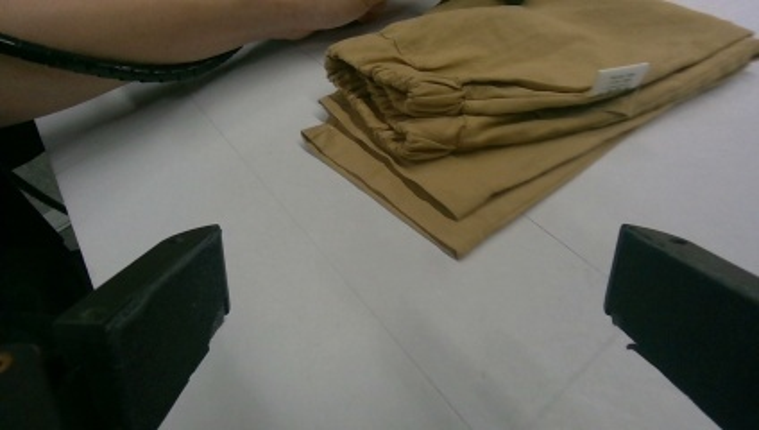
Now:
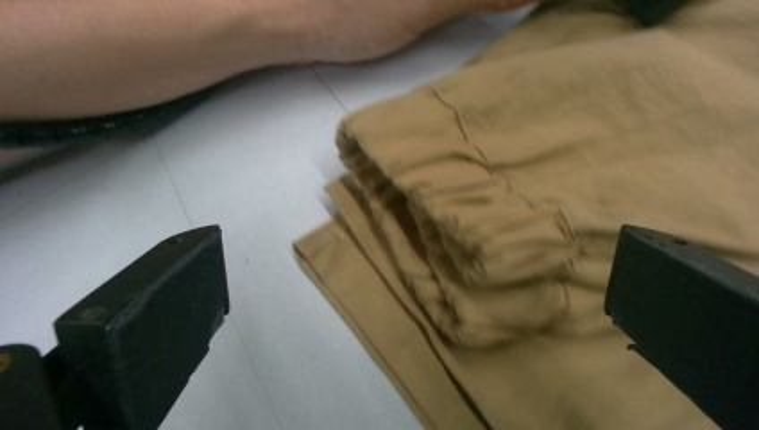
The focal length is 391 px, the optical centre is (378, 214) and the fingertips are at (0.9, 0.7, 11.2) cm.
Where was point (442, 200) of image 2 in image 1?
[387, 71]
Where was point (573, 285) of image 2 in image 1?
[467, 115]
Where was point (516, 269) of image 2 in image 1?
[430, 96]
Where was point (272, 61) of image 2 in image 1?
[276, 29]
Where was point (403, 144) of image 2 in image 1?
[364, 53]
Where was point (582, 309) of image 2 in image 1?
[474, 124]
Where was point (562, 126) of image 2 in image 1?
[460, 50]
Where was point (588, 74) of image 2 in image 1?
[470, 21]
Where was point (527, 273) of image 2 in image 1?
[437, 99]
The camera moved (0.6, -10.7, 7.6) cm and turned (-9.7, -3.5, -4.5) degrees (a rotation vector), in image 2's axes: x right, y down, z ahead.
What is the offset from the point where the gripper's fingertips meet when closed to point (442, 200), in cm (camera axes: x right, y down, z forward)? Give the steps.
In image 1: (387, 71)
Lens distortion: small
Without the rotation = (387, 71) rotated by (9.7, 3.5, 4.5) degrees = (428, -8)
Shift in y = -8 - 200 = -208 px
Pixels from centre = -8 - 214 = -222 px
Depth = (focal length × move down - pixels from centre × move ahead) / shift = (391 × (-10.7) - (-222) × 7.6) / (-208) = (-4183.7 - (-1687.2)) / (-208) = -2496.5 / (-208) = 12.0 cm
Right of the camera = (x - centre x) × depth / focal length = (442 - 378) × 12.0 / 391 = 2.0 cm
Down from the camera = (y - centre y) × depth / focal length = (200 - 214) × 12.0 / 391 = -0.4 cm
From the fingertips = (right, down, depth) - fingertips = (2.0, -0.4, 12.0) - (0.9, 0.7, 11.2) = (1.1, -1.1, 0.8) cm
Would the fingertips close on that exact spot? maybe
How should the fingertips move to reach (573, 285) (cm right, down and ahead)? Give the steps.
In image 1: (467, 115)
Lens distortion: small
Without the rotation = (467, 115) rotated by (9.7, 3.5, 4.5) degrees = (510, 47)
Shift in y = 47 - 285 = -238 px
Pixels from centre = 47 - 214 = -167 px
Depth = (focal length × move down - pixels from centre × move ahead) / shift = (391 × (-10.7) - (-167) × 7.6) / (-238) = (-4183.7 - (-1269.2)) / (-238) = -2914.5 / (-238) = 12.2 cm
Right of the camera = (x - centre x) × depth / focal length = (573 - 378) × 12.2 / 391 = 6.1 cm
Down from the camera = (y - centre y) × depth / focal length = (285 - 214) × 12.2 / 391 = 2.2 cm
From the fingertips = (right, down, depth) - fingertips = (6.1, 2.2, 12.2) - (0.9, 0.7, 11.2) = (5.2, 1.5, 1.0) cm
Would the fingertips close on that exact spot? no
